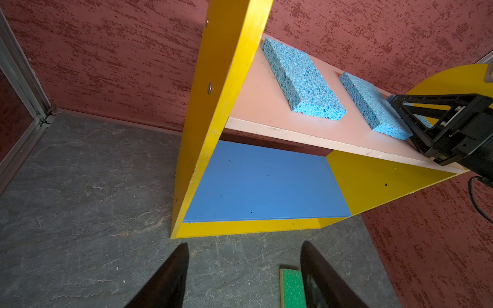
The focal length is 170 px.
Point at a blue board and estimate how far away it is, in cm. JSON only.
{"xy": [259, 183], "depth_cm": 45.3}
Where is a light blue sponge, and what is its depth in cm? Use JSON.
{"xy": [312, 98], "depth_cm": 18.8}
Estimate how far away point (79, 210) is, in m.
0.392
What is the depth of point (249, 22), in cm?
9.3
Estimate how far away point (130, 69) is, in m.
0.445
